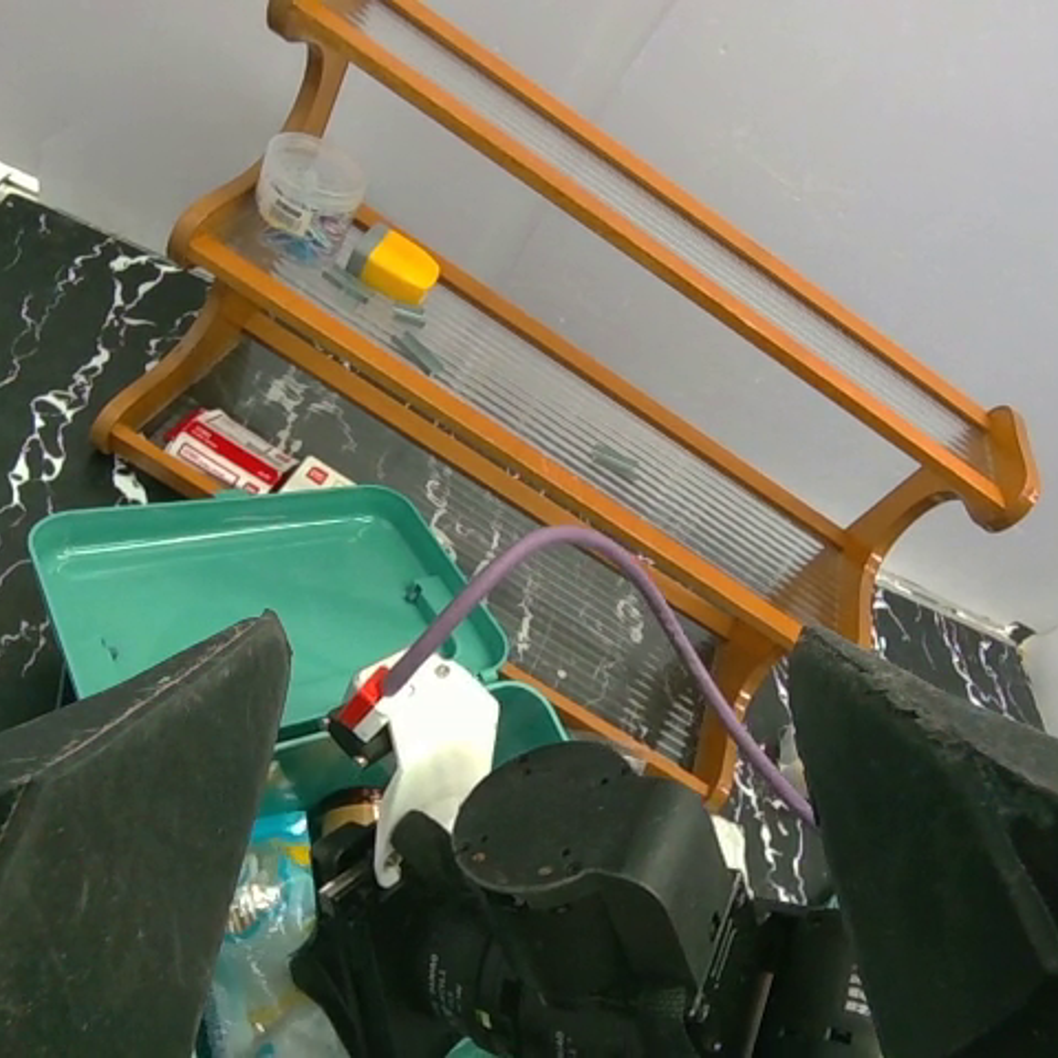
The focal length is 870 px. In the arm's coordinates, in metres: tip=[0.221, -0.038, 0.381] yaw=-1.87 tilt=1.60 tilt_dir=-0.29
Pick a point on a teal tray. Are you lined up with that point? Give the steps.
Teal tray: at (142, 583)
Spot straight below the gripper: (148, 1044)
Error right in the image ≈ -0.072 m
Error up in the image ≈ 0.197 m
Image right, in the arm's axes = (cos(yaw), sin(yaw)) = (cos(-1.87), sin(-1.87)) = (-0.295, -0.956)
Image up, in the arm's axes = (-sin(yaw), cos(yaw)) = (0.956, -0.295)
Move = error right * image right + error up * image up = -0.072 * (-0.295, -0.956) + 0.197 * (0.956, -0.295) = (0.210, 0.011) m
New position = tip + move = (0.221, -0.038) + (0.210, 0.011) = (0.431, -0.027) m
Length of the move = sqrt(0.210^2 + 0.011^2) = 0.210 m
Lined up (within 0.02 m)? 0.210 >= 0.02, so no
